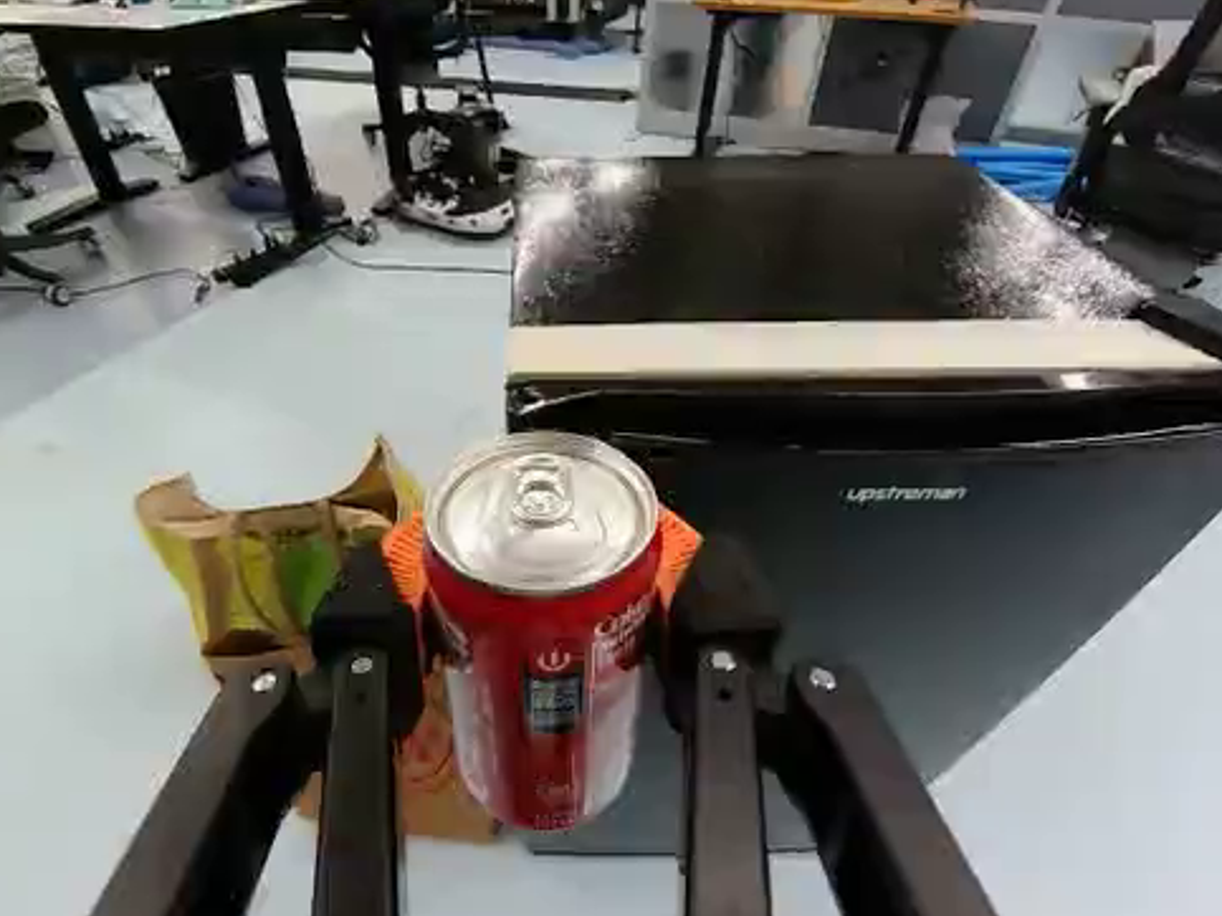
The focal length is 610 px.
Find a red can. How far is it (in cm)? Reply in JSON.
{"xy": [542, 669], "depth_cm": 14.4}
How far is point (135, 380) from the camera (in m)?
1.684
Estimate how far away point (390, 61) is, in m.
2.196
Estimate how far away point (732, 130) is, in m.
3.081
